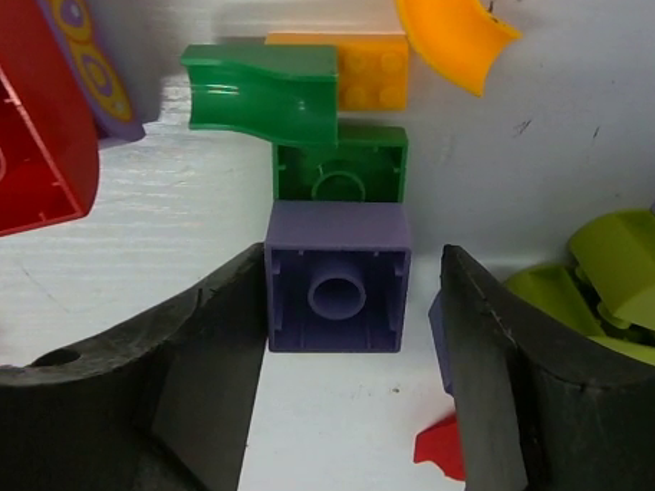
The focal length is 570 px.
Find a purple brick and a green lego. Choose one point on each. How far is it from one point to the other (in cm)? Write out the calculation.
Purple brick: at (338, 256), depth ≈ 13.0 cm
Green lego: at (267, 91), depth ≈ 11.5 cm
Difference across the image ≈ 3.8 cm
Depth difference = 13.0 − 11.5 = 1.5 cm
Straight-line distance = √(difference across the image² + depth difference²) = √(3.8² + 1.5²) = 4.1 cm
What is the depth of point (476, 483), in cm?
9.2
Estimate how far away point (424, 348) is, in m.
0.180
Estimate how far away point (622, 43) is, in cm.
13.6
